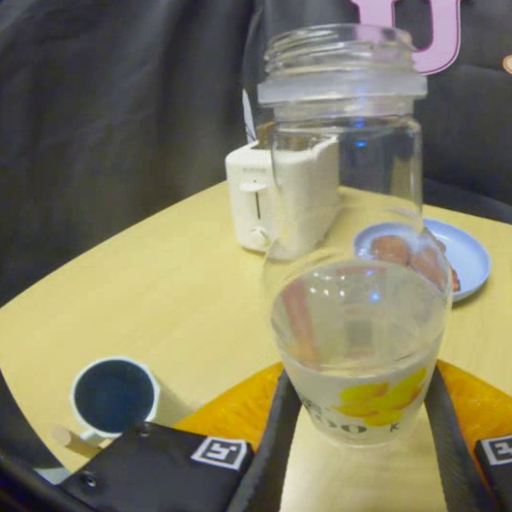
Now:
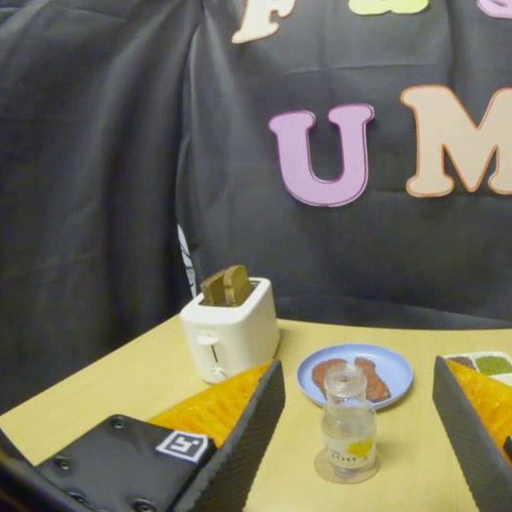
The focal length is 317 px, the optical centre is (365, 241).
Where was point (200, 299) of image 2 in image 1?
[254, 144]
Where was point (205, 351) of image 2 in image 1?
[247, 201]
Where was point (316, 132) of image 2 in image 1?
[404, 4]
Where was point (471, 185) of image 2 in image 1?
out of view
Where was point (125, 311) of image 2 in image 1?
[172, 172]
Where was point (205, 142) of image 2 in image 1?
[280, 14]
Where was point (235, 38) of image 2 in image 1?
out of view
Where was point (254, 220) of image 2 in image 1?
hidden
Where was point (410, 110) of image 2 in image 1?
out of view
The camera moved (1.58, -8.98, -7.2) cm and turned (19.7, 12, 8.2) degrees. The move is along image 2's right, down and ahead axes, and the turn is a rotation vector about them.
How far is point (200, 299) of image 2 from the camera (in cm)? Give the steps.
Same point in image 1: (254, 144)
Lens distortion: too large to triangulate
Depth ≈ 48.1 cm
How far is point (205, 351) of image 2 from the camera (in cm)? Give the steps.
Same point in image 1: (247, 201)
Lens distortion: too large to triangulate
Depth ≈ 43.7 cm
